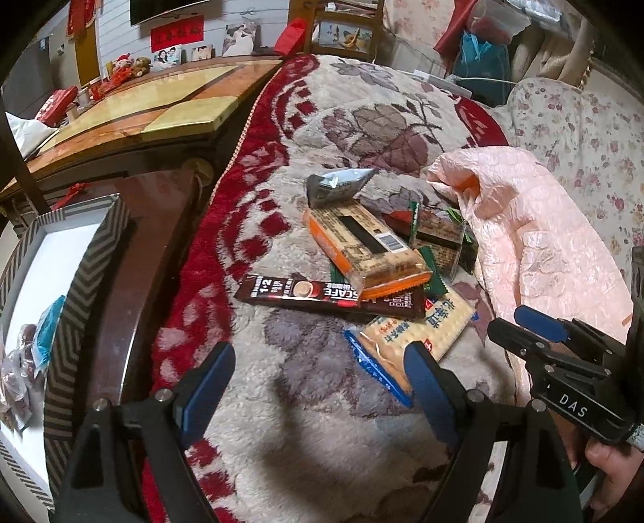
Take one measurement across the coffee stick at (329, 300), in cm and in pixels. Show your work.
Actual size ≈ 2.2 cm
Endpoints: (329, 311), (331, 281)
Size in pixels = √((331 − 329)² + (311 − 281)²) = 30 px
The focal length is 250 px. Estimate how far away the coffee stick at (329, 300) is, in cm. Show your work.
Distance = focal length × actual size / size in pixels = 250 × 2.2 / 30 = 18.3 cm
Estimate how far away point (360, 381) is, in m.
0.155
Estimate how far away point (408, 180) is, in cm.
34.9
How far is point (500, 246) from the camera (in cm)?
24.0
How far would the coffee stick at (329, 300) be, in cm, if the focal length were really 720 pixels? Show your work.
Distance = focal length × actual size / size in pixels = 720 × 2.2 / 30 = 52.8 cm
